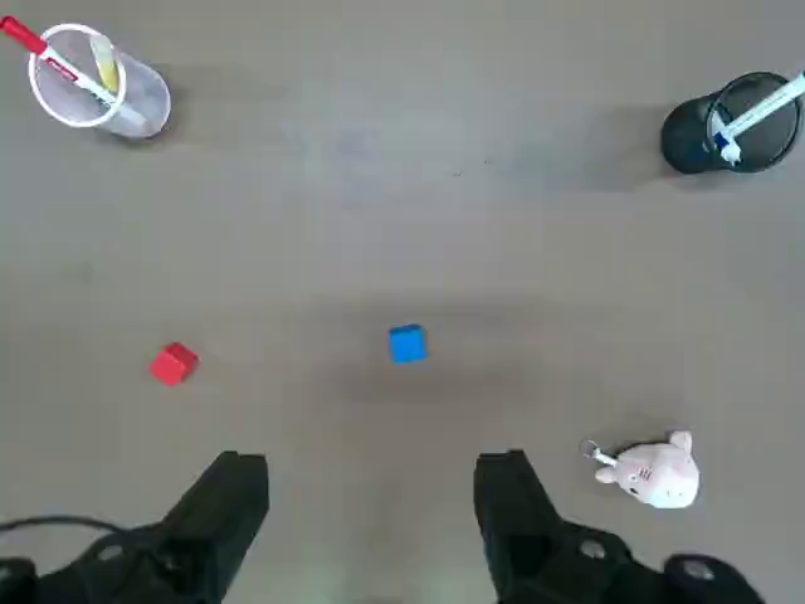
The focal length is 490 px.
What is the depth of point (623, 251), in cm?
57.6
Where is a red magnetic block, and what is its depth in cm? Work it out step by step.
Position in the image: (172, 364)
Opposite edges: (158, 381), (188, 347)
Apparent span = √((188 − 158)² + (381 − 347)²) = 45 px
Actual span ≈ 5.1 cm
Distance = focal length × actual span ÷ apparent span = 490 × 5.1 ÷ 45 = 55.5 cm
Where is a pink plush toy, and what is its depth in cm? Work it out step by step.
Position in the image: (648, 472)
Opposite edges: (597, 480), (697, 467)
Apparent span = √((697 − 597)² + (480 − 467)²) = 101 px
Actual span ≈ 11.6 cm
Distance = focal length × actual span ÷ apparent span = 490 × 11.6 ÷ 101 = 56.3 cm
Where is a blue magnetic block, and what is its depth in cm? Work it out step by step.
Position in the image: (406, 344)
Opposite edges: (387, 347), (426, 340)
Apparent span = √((426 − 387)² + (347 − 340)²) = 40 px
Actual span ≈ 4.5 cm
Distance = focal length × actual span ÷ apparent span = 490 × 4.5 ÷ 40 = 55.1 cm
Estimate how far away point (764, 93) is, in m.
0.469
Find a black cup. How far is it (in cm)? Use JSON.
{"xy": [730, 123], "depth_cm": 46.7}
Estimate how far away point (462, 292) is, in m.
0.587
